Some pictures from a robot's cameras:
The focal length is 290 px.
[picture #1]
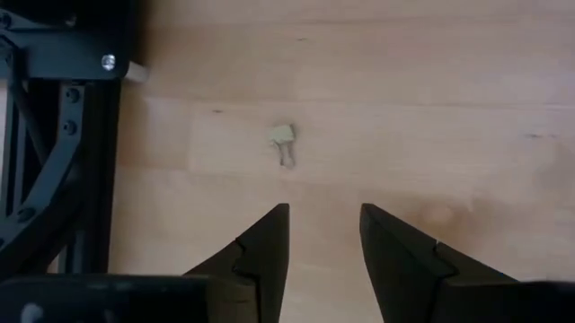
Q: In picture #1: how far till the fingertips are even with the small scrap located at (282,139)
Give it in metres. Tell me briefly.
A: 0.074 m forward.
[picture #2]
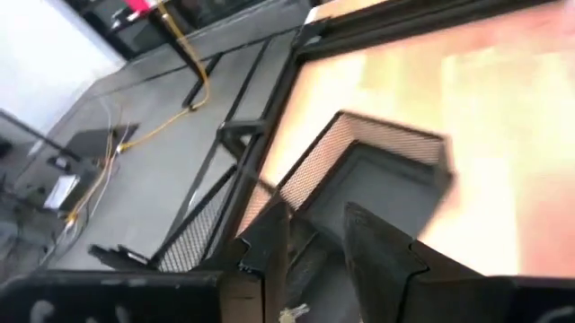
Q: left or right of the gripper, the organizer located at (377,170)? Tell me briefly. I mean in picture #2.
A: Pretty sure it's right.
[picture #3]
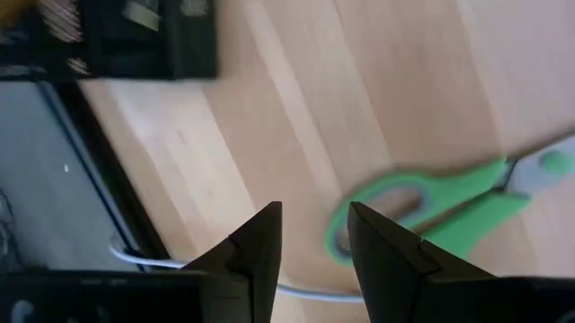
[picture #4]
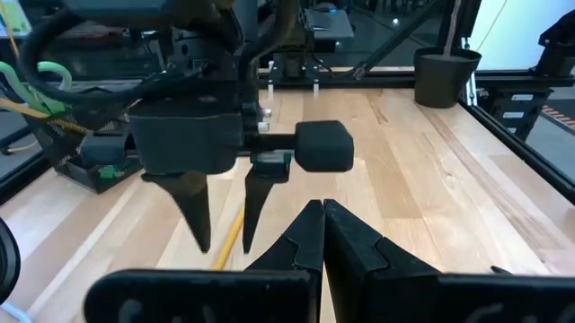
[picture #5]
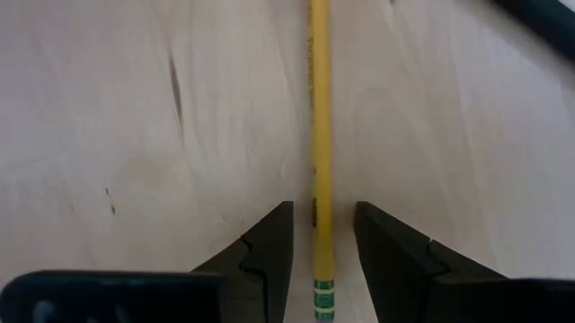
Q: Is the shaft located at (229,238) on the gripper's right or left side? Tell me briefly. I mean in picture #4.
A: Left!
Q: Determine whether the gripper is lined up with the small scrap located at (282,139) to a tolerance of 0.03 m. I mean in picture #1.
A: Yep
